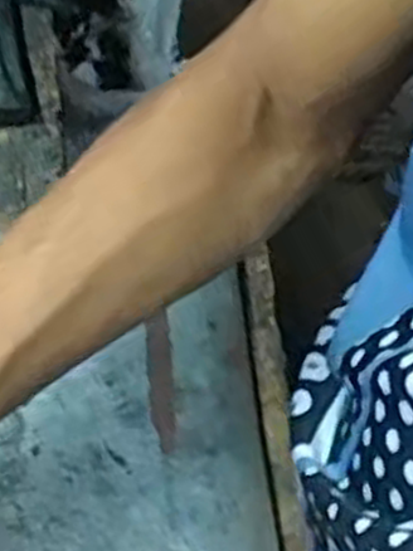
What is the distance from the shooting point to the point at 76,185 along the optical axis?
396 millimetres

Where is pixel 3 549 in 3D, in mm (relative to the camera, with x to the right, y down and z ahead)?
(-96, 130, 456)

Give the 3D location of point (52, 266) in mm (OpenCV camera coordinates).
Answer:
(-61, -4, 385)

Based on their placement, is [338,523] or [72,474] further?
[72,474]

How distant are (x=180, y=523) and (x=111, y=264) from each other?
5.91 inches

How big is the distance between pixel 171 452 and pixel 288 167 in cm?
16.3

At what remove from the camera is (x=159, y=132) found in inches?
15.77

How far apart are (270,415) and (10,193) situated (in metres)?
0.226

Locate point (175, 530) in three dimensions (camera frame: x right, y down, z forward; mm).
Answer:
(-15, 122, 468)

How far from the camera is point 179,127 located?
0.400m

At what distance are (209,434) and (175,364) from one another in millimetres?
43

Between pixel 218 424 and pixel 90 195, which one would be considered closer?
pixel 90 195

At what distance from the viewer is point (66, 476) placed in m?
0.481

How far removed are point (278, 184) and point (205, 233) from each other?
38mm

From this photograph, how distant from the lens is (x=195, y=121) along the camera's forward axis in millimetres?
398

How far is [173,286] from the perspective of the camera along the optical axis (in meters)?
0.411

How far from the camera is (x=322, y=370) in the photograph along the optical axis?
477 mm

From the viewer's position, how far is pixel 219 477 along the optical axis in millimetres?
483

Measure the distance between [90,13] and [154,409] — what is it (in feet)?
2.506

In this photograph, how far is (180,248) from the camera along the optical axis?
0.402 m
